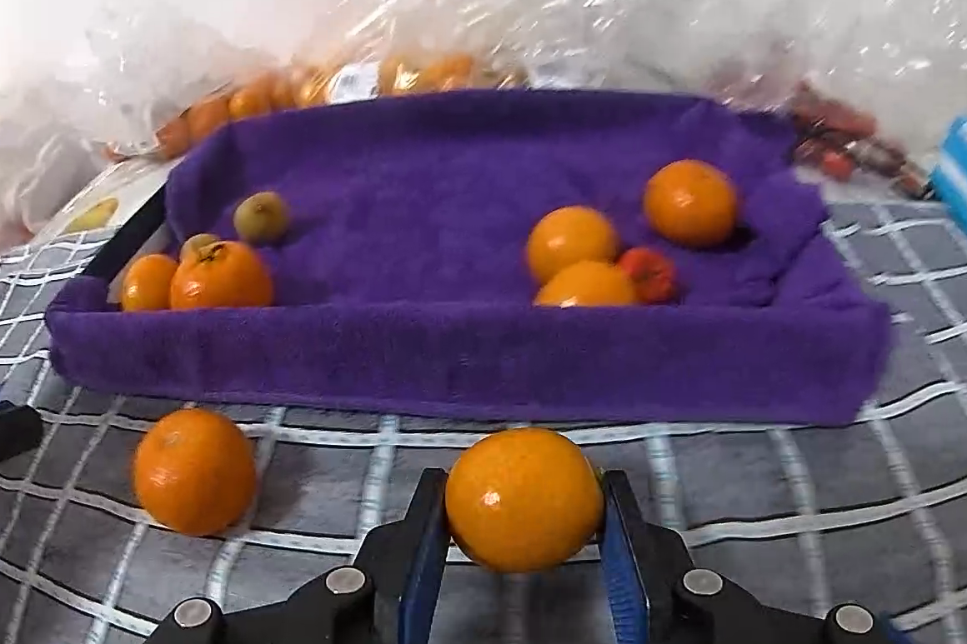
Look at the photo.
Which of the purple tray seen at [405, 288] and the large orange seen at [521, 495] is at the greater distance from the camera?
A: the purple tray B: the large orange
A
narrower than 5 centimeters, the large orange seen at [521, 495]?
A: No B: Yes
B
